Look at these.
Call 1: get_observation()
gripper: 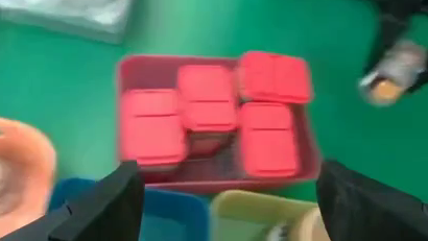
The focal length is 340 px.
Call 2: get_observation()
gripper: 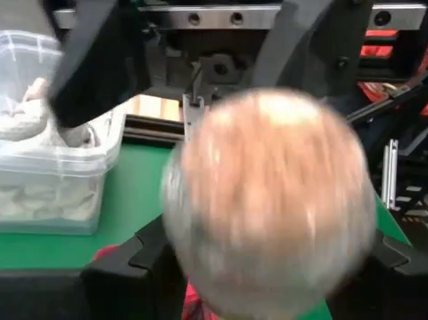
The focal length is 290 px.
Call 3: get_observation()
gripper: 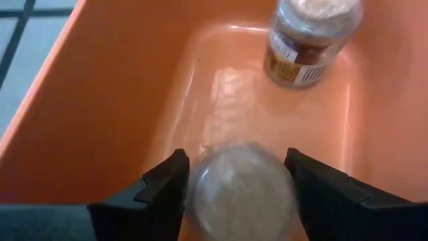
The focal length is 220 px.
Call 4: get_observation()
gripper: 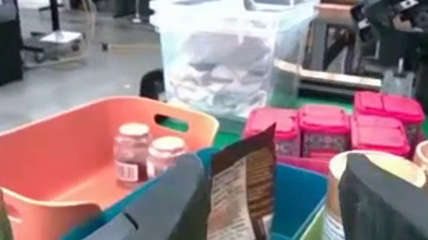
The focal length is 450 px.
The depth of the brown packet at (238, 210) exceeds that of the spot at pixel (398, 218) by 19.5 cm.
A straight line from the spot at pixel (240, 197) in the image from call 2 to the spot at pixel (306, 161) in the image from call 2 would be 1.8 cm long.
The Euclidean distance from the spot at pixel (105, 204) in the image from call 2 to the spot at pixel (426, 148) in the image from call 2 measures 77.3 cm.
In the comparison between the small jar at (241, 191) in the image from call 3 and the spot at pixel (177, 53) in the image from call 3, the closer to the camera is the small jar at (241, 191) in the image from call 3.
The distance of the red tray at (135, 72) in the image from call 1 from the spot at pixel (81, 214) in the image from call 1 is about 25.7 cm.
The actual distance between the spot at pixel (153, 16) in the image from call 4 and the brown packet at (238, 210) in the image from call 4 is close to 39.4 cm.
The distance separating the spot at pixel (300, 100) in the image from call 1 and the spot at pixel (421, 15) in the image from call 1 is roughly 44.7 cm.
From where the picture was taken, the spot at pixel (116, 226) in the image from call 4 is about 7.1 cm away.
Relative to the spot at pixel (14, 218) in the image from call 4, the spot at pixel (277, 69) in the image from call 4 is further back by 28.5 cm.
